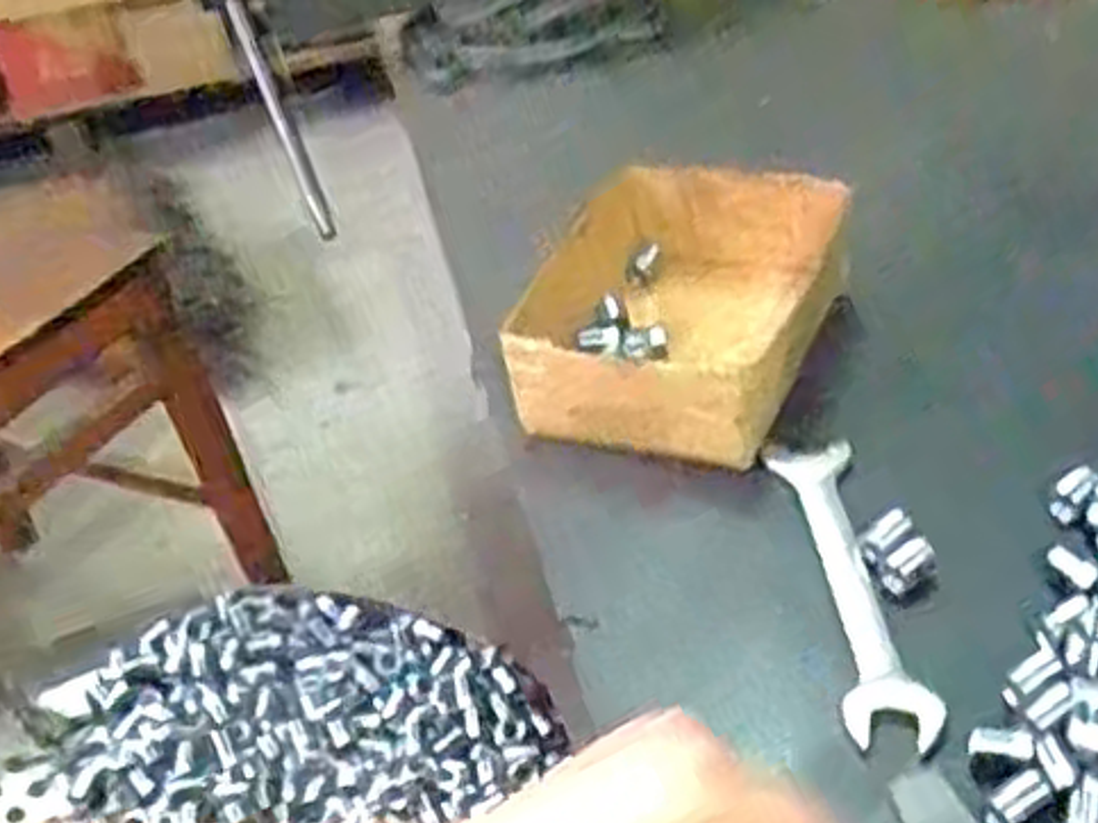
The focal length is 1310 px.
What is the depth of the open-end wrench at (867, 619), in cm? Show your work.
Edge pixels: (821, 448), (923, 757)
Physical size across the view ~ 12.6 cm
Size in the image = sqrt((923 - 821)**2 + (757 - 448)**2) = 325 px
Depth = focal length * physical size / size in the image = 1310 * 12.6 / 325 = 50.8 cm
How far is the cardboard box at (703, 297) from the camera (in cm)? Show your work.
Edge pixels: (504, 319), (826, 319)
Physical size across the view ~ 14.8 cm
Size in the image = 826 - 504 = 322 px
Depth = focal length * physical size / size in the image = 1310 * 14.8 / 322 = 60.2 cm
